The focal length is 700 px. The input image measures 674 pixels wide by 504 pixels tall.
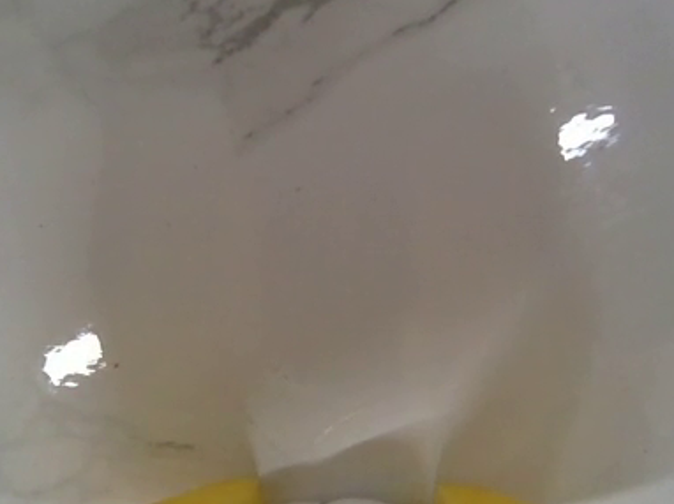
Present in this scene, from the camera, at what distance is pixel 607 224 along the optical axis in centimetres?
7.1

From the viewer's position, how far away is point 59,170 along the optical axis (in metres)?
0.07

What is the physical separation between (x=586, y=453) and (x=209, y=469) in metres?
0.05

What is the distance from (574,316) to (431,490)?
0.104 feet

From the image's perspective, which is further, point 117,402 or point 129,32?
point 117,402

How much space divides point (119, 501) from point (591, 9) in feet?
0.27

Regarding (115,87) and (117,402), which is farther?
(117,402)

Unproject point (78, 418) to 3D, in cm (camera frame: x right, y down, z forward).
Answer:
(-3.1, 2.0, 8.5)

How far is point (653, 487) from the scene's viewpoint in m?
0.09

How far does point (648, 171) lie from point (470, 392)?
0.03 meters

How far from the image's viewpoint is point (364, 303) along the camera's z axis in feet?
0.25

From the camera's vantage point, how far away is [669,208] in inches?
2.77

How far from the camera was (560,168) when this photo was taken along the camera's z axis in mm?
68

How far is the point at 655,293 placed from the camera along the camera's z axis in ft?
0.25

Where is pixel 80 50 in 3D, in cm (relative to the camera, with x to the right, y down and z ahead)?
(-2.3, -1.8, 6.2)

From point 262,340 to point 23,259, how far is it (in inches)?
1.05

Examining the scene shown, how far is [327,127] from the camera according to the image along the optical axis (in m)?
0.07

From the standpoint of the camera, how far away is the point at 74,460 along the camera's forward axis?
89 millimetres

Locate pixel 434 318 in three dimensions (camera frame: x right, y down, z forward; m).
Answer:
(0.011, 0.007, 0.077)

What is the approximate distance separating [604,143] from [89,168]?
50 mm
